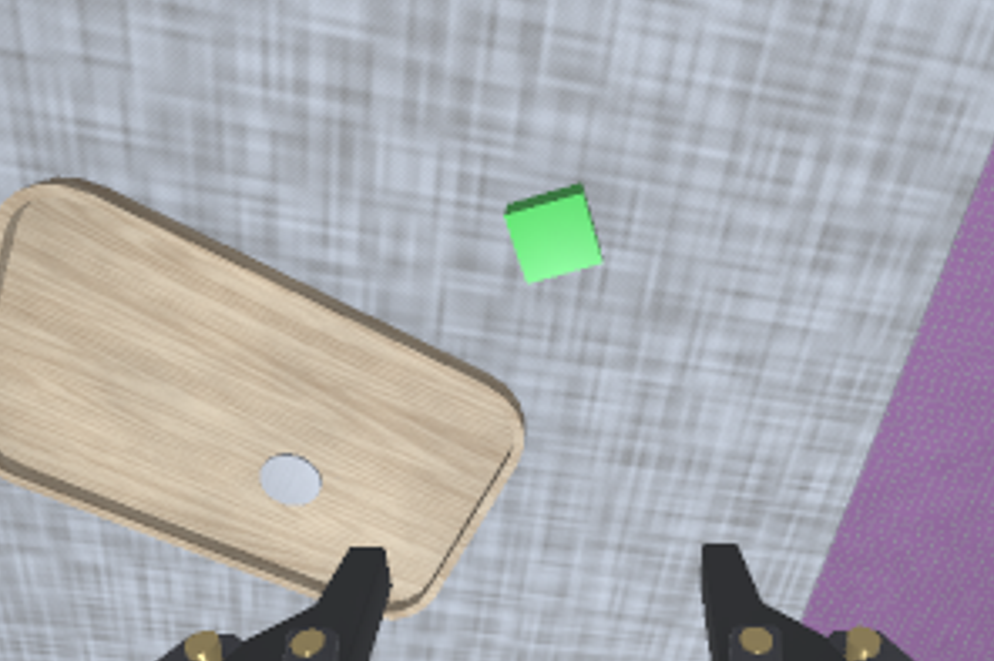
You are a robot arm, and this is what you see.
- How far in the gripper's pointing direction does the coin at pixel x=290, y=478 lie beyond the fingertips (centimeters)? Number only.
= 17.2
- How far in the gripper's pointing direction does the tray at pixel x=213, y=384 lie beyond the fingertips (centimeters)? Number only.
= 17.5
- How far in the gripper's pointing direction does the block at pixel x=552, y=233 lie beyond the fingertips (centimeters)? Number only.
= 17.1
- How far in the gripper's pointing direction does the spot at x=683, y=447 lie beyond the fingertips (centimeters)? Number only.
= 18.3
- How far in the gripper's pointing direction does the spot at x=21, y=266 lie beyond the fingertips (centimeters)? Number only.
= 17.6
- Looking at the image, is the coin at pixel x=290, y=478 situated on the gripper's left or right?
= left
